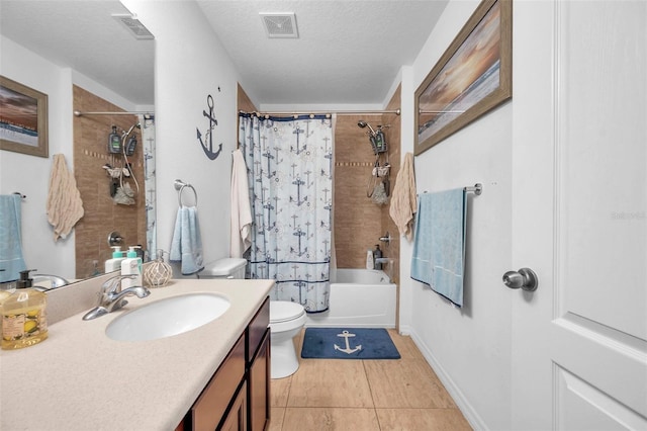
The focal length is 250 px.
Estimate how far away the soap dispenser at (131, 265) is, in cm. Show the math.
Endpoints: (132, 246), (132, 286)
Real size ~ 16.9 cm
Size in the image = 286 - 246 = 40 px
Depth = focal length * real size / size in the image = 250 * 16.9 / 40 = 105.6 cm
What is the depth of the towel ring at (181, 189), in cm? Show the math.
Endpoints: (175, 179), (196, 206)
Real size ~ 20.0 cm
Size in the image = sqrt((196 - 175)**2 + (206 - 179)**2) = 34 px
Depth = focal length * real size / size in the image = 250 * 20.0 / 34 = 147.1 cm
